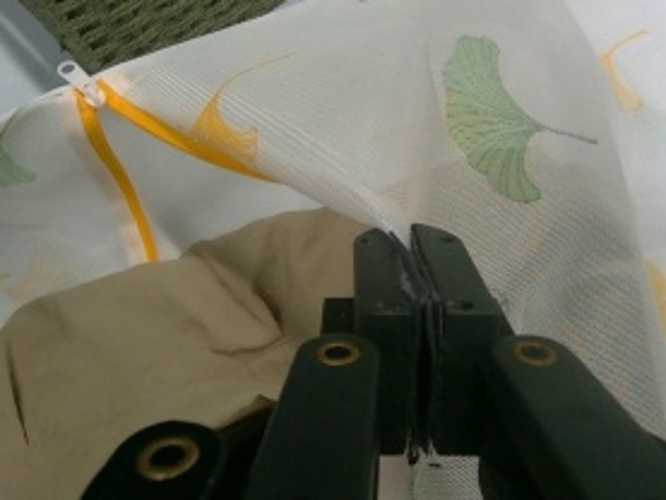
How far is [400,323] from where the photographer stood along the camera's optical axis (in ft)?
0.269

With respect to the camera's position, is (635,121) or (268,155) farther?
(635,121)

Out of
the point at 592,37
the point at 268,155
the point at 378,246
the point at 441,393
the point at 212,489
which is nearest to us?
the point at 212,489

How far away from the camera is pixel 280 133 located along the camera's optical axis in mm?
168

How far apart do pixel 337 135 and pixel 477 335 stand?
4.31 inches

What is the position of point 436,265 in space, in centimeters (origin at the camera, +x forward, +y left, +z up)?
(9.5, -1.9, -0.3)

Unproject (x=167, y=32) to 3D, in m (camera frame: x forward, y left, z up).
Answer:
(0.306, 0.096, 0.127)

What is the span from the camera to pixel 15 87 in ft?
1.172

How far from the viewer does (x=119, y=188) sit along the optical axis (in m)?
0.224

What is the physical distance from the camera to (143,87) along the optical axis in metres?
0.183

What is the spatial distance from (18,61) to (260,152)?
0.984 ft

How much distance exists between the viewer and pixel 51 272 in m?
0.254

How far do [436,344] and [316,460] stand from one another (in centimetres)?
3.3

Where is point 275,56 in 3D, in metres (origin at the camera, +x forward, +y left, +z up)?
(0.191, 0.021, 0.071)

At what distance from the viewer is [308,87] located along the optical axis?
184 millimetres

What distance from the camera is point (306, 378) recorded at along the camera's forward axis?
6.8 centimetres

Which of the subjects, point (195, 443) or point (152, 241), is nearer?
point (195, 443)

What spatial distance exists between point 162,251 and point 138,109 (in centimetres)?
8.1

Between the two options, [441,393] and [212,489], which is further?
[441,393]

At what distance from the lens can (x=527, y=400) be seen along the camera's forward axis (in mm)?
62

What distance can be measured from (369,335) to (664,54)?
274mm

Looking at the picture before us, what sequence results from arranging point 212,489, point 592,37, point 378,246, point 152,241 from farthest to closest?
point 592,37
point 152,241
point 378,246
point 212,489
